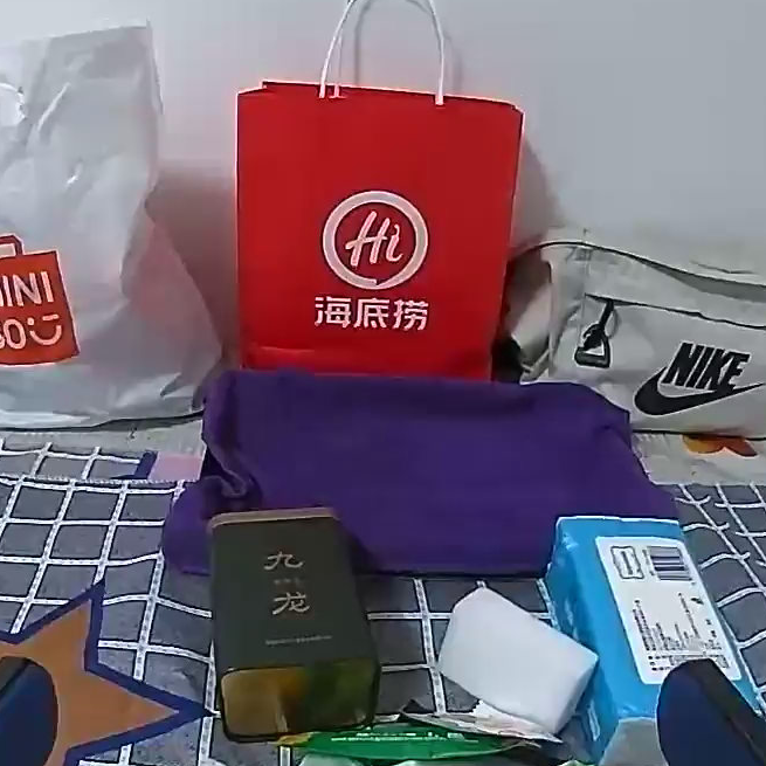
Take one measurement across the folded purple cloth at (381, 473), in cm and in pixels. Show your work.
True size ≈ 34.7 cm
Endpoints: (200, 471), (650, 478)
Size in the image = √((650 - 200)² + (478 - 471)²) = 450 px
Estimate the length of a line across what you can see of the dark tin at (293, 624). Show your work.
True size ≈ 7.8 cm
Endpoints: (212, 632), (367, 618)
Size in the image = √((367 - 212)² + (632 - 618)²) = 156 px
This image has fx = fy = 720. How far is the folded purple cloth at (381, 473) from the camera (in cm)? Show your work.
Distance = focal length × true size / size in the image = 720 × 34.7 / 450 = 55.5 cm
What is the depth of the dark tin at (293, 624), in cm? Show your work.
Distance = focal length × true size / size in the image = 720 × 7.8 / 156 = 36.0 cm
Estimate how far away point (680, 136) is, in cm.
64.5
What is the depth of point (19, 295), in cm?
48.3
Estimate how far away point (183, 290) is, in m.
0.568
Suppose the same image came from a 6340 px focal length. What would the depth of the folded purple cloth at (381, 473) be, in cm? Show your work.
Distance = focal length × true size / size in the image = 6340 × 34.7 / 450 = 488.9 cm
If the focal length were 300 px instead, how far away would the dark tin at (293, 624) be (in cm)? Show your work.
Distance = focal length × true size / size in the image = 300 × 7.8 / 156 = 15.0 cm
